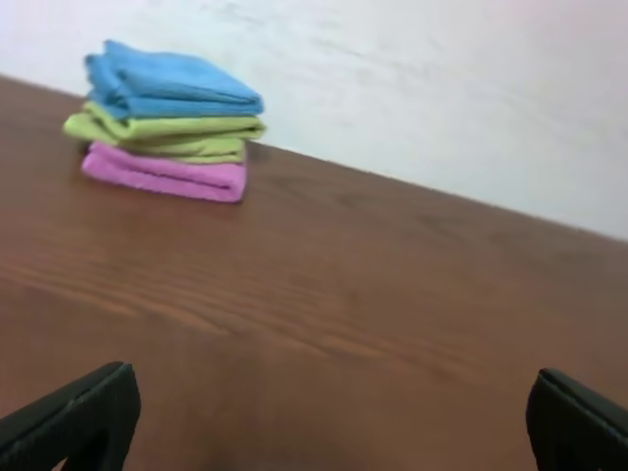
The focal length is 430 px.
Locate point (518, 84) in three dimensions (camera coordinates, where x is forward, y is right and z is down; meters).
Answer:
(0.582, 0.288, -0.212)

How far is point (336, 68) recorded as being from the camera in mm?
587

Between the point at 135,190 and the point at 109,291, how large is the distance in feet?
0.486

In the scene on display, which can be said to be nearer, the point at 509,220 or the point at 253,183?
the point at 253,183

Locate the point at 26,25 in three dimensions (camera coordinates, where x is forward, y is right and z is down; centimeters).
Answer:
(57.6, -38.2, -28.0)

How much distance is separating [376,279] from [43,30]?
0.554 meters

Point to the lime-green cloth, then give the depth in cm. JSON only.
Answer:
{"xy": [164, 131], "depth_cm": 42.2}

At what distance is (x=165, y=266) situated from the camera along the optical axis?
0.351 m

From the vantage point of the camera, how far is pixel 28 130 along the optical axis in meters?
0.479

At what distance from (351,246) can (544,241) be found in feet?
1.016

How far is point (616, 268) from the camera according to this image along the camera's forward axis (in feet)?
1.836

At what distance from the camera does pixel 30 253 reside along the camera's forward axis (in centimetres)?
32.6

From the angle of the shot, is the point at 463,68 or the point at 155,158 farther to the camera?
the point at 463,68

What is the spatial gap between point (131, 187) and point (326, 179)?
9.53 inches

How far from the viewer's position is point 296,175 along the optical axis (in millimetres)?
550

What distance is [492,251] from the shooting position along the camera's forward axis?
20.03 inches

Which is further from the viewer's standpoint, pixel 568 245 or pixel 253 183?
pixel 568 245

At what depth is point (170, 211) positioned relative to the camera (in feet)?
1.367
